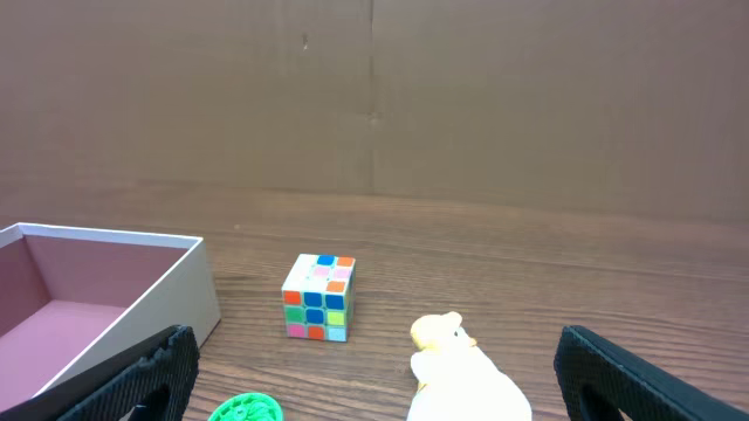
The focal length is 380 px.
Looking at this photo, what's the depth of the colour cube at column 318, row 285? Answer in a sentence.
Relative to the camera, the colour cube at column 318, row 285 sits at a depth of 338 millimetres.

Quick one: is the colour cube at column 318, row 285 leftward of the tool tip? Return a boolean.
true

